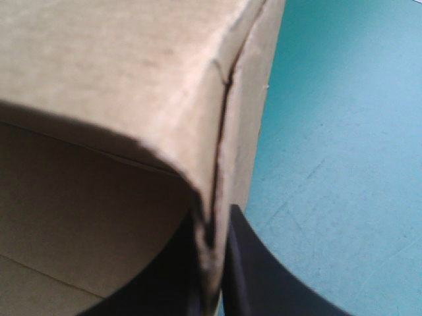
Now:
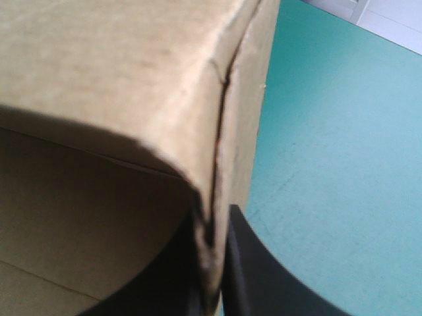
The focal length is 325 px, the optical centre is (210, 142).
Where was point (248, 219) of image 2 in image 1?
[275, 213]
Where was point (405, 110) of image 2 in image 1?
out of view
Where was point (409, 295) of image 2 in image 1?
out of view
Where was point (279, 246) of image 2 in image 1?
[313, 243]
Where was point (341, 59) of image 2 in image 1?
[369, 27]
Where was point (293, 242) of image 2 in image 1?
[329, 238]
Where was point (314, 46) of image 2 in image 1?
[337, 15]
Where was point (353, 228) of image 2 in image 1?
[398, 218]
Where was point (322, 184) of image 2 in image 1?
[358, 168]
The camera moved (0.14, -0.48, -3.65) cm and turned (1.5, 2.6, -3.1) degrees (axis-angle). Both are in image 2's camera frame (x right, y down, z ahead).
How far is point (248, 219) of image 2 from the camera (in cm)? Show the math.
Match in image 1: (275, 213)
Lens distortion: small
With the camera's turn undone = (275, 213) rotated by (-1.5, -2.6, 3.1) degrees = (256, 224)
Shift in x = 256 - 248 = 8 px, too small to triangulate
Depth by eye ≈ 28.1 cm
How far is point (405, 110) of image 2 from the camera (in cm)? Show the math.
Match in image 1: out of view, so can't triangulate
Depth by eye ≈ 37.3 cm
